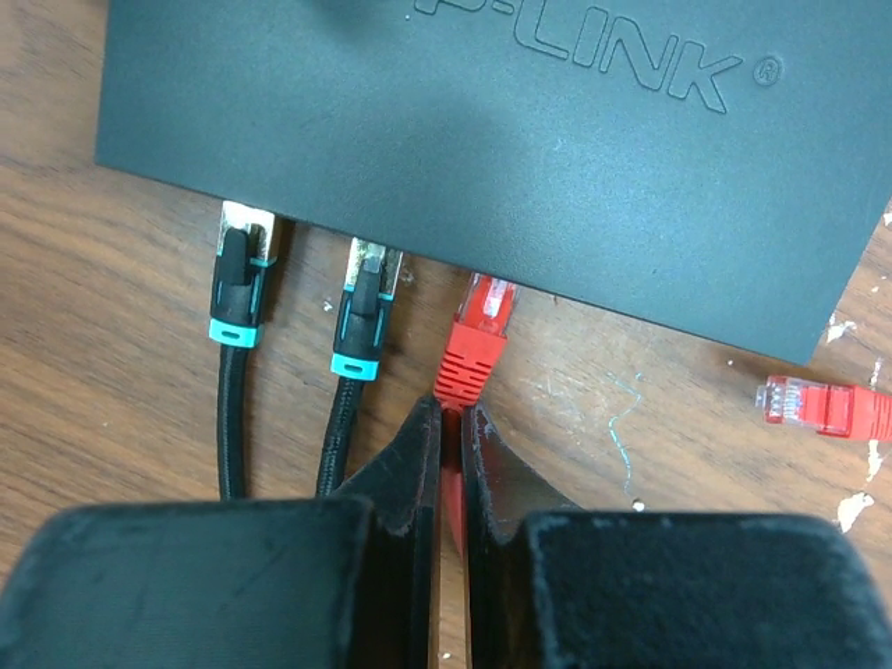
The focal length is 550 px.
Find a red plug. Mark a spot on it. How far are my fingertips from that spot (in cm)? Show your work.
Where the fingertips would meet: at (451, 409), depth ~ 14.9 cm
Red plug: at (846, 411), depth ~ 13.7 cm
Forward = object depth - fingertip depth = 13.7 - 14.9 = -1.2 cm
Right of the fingertips ~ 10.0 cm
Down from the fingertips ~ -0.1 cm
Distance = sqrt(forward**2 + right**2 + down**2) = sqrt((-1.2)**2 + 10.0**2 + (-0.1)**2) = 10.1 cm
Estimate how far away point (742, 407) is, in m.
0.154
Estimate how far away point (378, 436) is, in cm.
15.4
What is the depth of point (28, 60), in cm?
12.3
